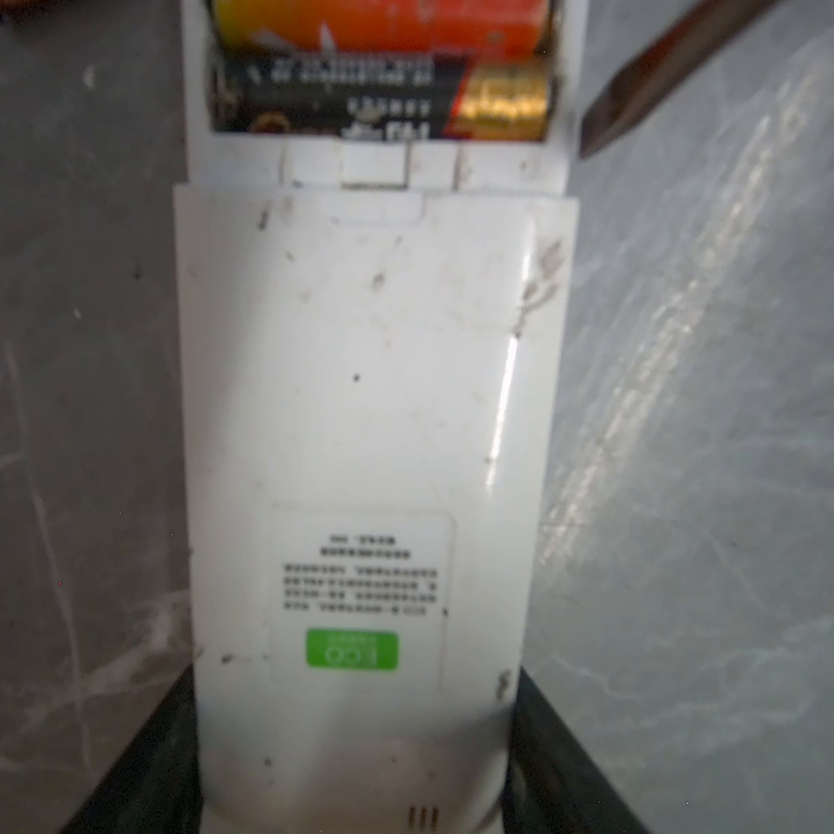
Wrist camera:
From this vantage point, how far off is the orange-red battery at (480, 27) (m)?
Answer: It's roughly 0.062 meters from the lens.
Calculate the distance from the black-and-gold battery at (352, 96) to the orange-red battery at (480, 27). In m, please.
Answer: About 0.018 meters.
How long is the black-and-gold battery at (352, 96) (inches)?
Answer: Around 1.8 inches long.
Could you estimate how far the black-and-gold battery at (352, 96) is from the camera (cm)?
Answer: The depth is 6.4 centimeters.
